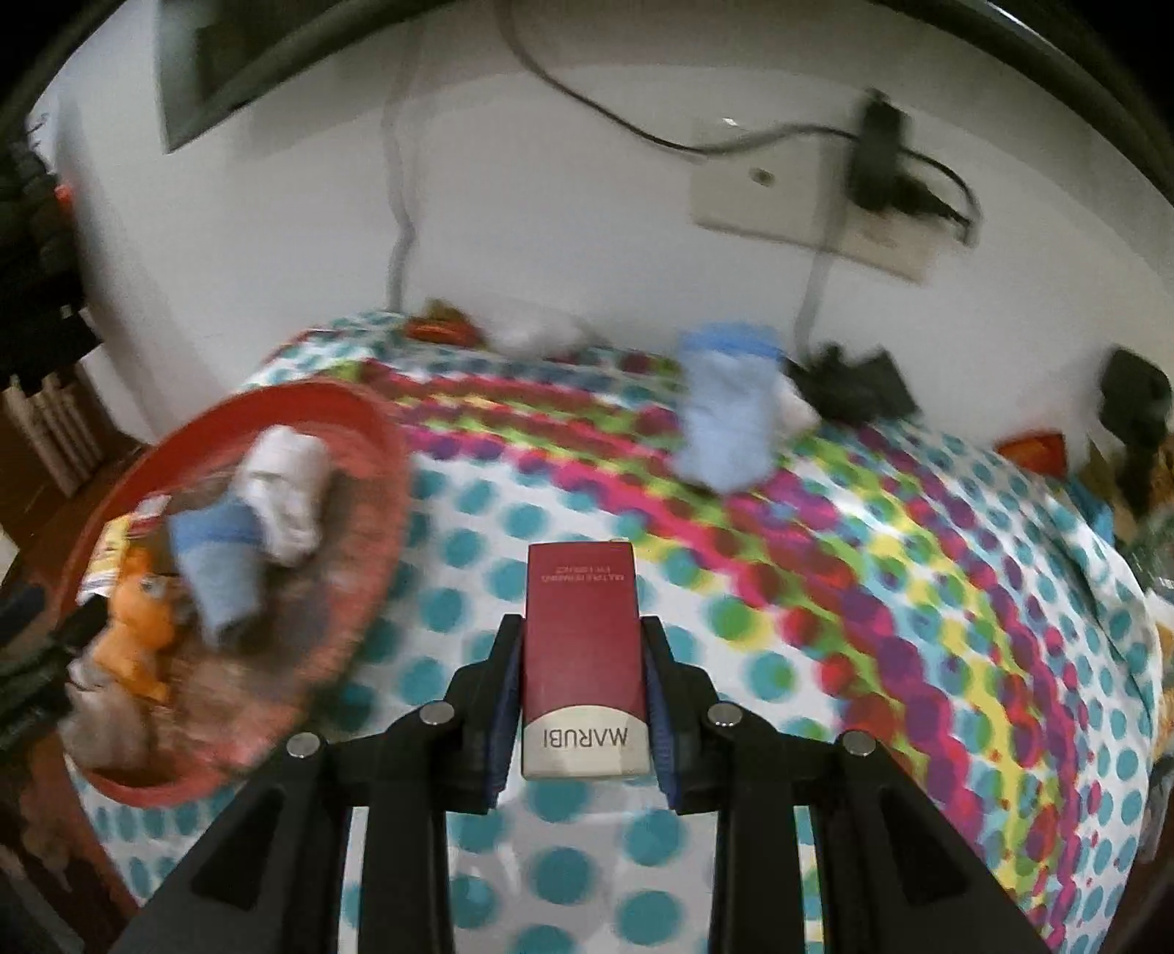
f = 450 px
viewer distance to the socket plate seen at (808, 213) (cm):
22.2
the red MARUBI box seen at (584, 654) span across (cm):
2.8
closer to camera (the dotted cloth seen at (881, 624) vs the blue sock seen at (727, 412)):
dotted cloth
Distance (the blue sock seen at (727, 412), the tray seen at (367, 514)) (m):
0.213
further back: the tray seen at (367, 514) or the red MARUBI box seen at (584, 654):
tray
